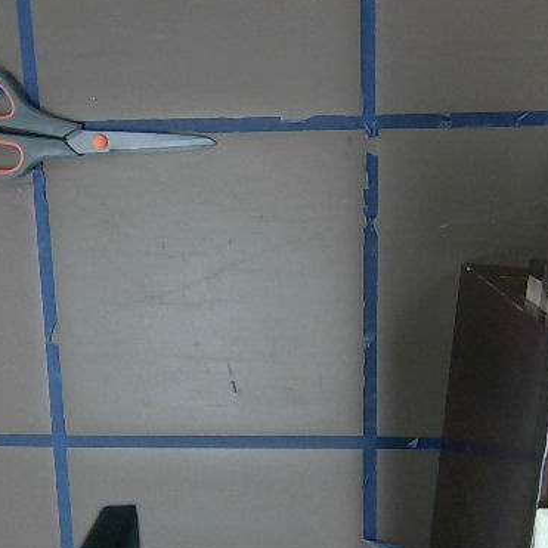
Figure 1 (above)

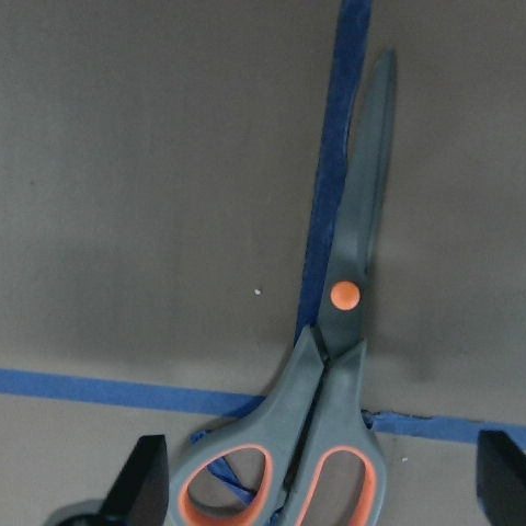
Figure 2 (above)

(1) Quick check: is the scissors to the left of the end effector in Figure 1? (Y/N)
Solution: Y
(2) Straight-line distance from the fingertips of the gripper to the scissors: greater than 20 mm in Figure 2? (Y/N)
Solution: Y
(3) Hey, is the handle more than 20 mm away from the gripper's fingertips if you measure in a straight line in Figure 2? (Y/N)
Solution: Y
